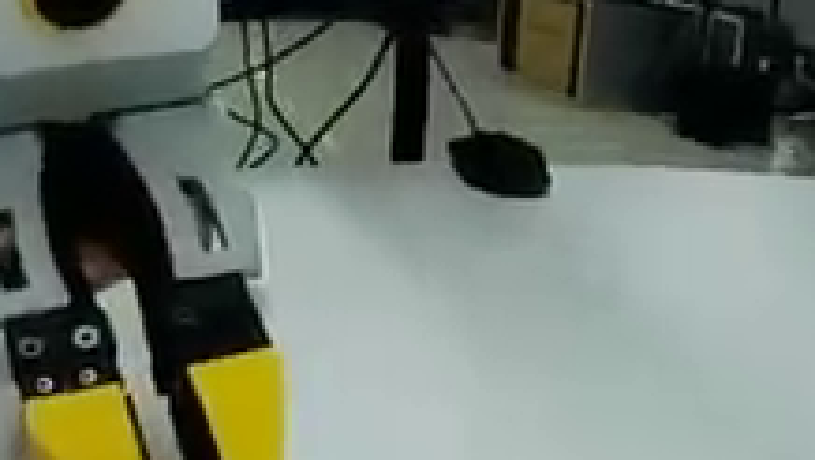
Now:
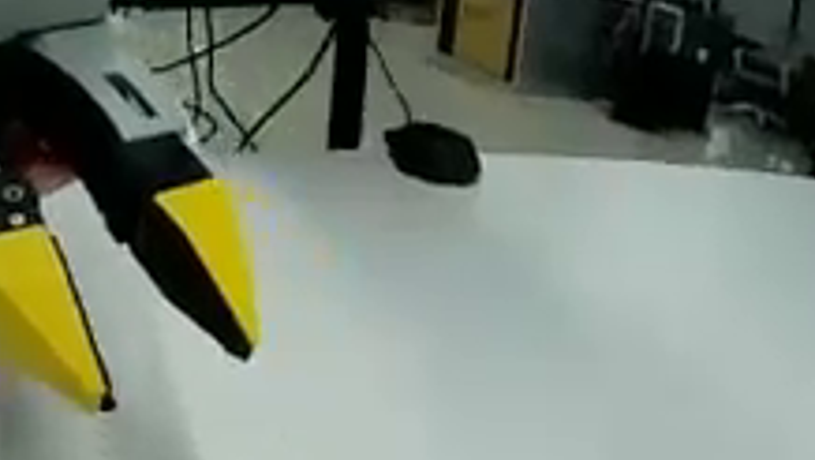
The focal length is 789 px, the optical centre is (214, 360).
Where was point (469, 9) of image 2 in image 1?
[530, 24]
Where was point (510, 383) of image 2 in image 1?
[582, 404]
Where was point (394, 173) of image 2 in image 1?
[459, 186]
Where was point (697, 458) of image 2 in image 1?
out of view
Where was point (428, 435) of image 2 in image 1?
out of view
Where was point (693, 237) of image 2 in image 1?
[767, 247]
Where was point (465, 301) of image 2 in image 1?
[533, 316]
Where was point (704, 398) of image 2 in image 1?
[786, 417]
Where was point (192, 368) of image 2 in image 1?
hidden
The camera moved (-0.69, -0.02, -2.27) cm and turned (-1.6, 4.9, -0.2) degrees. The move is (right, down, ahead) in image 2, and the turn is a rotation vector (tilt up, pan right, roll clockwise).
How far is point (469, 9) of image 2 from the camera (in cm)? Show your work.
Same point in image 1: (530, 24)
Lens distortion: too large to triangulate
Depth by eye ≈ 463.8 cm
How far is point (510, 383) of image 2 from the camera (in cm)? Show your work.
Same point in image 1: (582, 404)
Lens distortion: too large to triangulate
Depth by eye ≈ 34.2 cm
